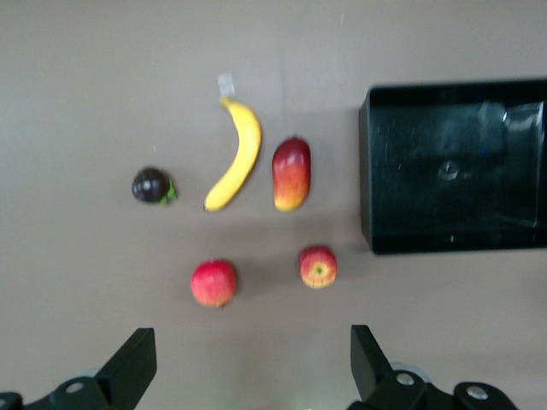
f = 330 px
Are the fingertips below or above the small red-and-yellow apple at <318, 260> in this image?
Below.
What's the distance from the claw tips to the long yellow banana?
0.403 metres.
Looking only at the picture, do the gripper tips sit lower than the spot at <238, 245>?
Yes.
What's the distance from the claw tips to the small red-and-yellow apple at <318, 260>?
0.385 metres.
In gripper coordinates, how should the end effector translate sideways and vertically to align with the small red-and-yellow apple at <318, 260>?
0.078 metres to the right, 0.056 metres down.
